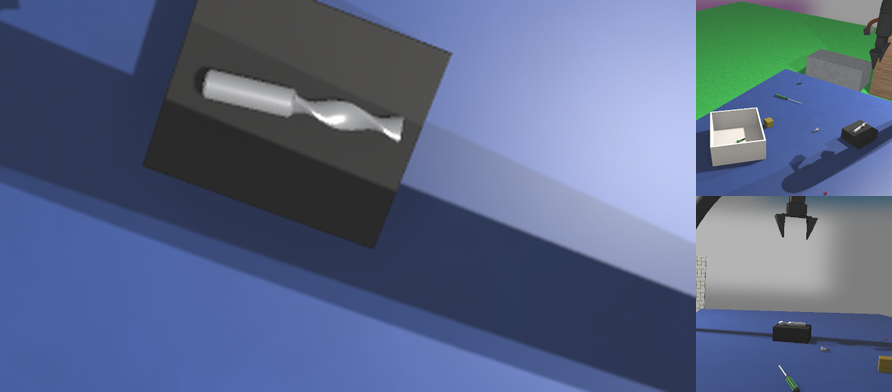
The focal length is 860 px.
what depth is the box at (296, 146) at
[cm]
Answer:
39.2 cm
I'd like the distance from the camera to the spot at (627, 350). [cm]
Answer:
46.7 cm
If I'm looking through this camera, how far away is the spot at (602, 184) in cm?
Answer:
44.8 cm
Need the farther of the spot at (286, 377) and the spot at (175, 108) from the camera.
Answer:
the spot at (286, 377)
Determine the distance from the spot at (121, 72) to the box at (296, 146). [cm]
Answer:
10.5 cm
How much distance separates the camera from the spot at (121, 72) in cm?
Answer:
43.0 cm
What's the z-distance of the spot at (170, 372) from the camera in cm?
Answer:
46.3 cm
